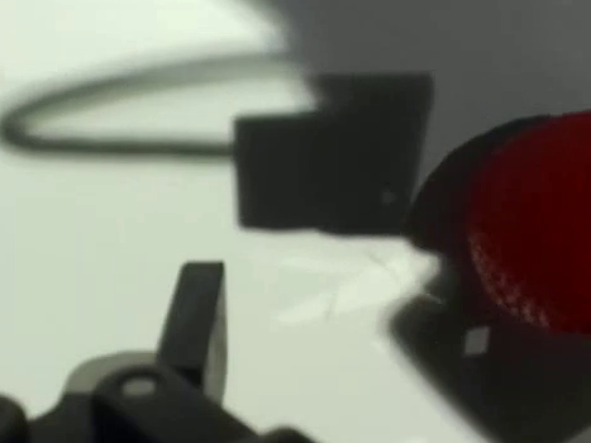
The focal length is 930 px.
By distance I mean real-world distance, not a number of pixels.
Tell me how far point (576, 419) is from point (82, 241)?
13.1 cm

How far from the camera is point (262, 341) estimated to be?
23.6 centimetres

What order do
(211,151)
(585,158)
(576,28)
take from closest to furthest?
(585,158) < (576,28) < (211,151)

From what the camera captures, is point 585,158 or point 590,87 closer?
point 585,158

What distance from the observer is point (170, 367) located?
124mm

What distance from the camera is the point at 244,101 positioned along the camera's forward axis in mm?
208

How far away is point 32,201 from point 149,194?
0.097ft

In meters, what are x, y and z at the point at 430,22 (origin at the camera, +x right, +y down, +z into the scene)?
(0.029, -0.042, 0.194)

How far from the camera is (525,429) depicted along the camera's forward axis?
0.784 feet

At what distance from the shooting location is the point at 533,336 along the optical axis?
22.7cm

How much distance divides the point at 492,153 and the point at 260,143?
5.3cm

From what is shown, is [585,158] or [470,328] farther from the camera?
[470,328]

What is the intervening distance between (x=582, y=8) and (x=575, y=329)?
6.6 centimetres

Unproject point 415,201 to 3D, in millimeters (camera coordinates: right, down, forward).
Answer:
(28, -5, 214)

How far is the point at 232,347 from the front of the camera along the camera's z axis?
0.238 metres

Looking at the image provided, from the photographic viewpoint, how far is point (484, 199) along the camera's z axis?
188mm

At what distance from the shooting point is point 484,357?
9.09 inches

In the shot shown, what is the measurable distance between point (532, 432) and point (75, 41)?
14.8 centimetres

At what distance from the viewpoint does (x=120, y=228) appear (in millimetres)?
226

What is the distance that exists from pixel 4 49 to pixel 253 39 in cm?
5.7

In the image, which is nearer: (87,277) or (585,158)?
(585,158)

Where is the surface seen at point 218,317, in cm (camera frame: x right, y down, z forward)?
(-1.2, 1.4, 14.1)

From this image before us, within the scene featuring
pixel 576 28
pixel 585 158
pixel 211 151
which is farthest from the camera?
pixel 211 151
